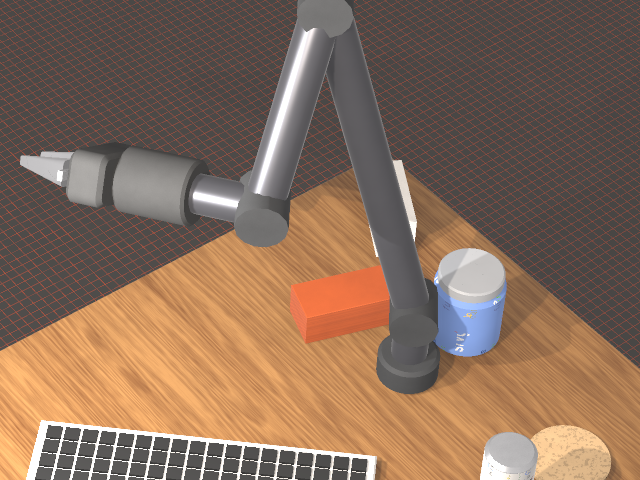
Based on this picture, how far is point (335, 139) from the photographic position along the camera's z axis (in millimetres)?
3648

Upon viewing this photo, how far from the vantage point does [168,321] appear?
2.404 m

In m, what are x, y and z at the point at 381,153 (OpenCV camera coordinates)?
(0.061, -0.085, 2.118)

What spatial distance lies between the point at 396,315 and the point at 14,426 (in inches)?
16.67

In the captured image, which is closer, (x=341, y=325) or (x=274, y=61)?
(x=341, y=325)

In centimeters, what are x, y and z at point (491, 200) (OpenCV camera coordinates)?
(28.4, -6.5, 355.8)

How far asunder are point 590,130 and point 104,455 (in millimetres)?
1661

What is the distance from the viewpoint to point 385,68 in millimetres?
3787

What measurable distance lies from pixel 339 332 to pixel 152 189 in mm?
397

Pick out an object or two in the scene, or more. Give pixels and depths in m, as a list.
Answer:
- box (340,304): 2.375 m

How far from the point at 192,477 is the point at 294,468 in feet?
0.352

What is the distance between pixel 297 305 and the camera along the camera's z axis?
2.387 m

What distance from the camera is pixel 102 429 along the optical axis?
2.270 metres

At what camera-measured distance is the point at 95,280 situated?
338.7 centimetres

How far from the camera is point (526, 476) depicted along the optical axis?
211.4cm

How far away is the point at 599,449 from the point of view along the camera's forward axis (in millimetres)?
2294

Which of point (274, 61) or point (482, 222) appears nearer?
point (482, 222)

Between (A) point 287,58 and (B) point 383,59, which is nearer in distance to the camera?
(A) point 287,58
